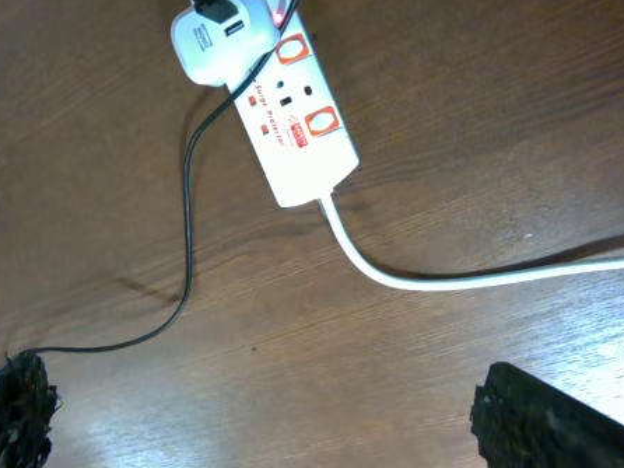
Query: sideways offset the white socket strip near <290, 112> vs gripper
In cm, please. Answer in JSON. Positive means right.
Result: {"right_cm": 1.4}
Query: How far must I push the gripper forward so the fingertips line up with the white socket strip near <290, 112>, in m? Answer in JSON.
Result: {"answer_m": 0.252}
